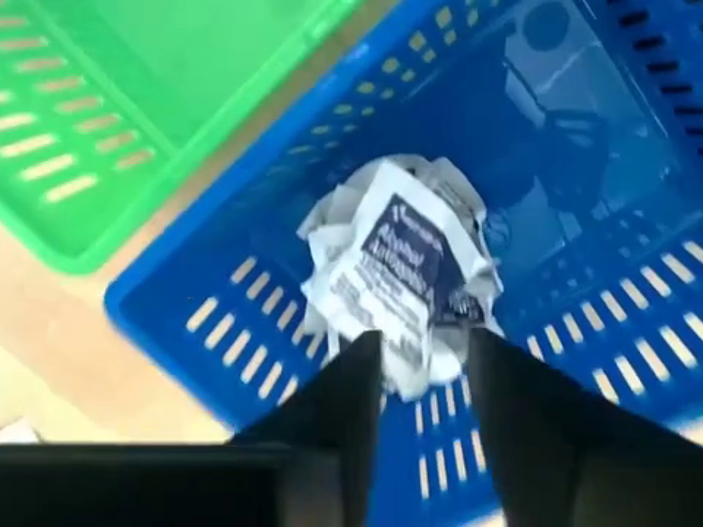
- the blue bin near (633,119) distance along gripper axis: 1.8 inches
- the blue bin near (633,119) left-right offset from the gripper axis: 2.5 inches right
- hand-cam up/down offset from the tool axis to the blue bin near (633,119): 1.9 inches up
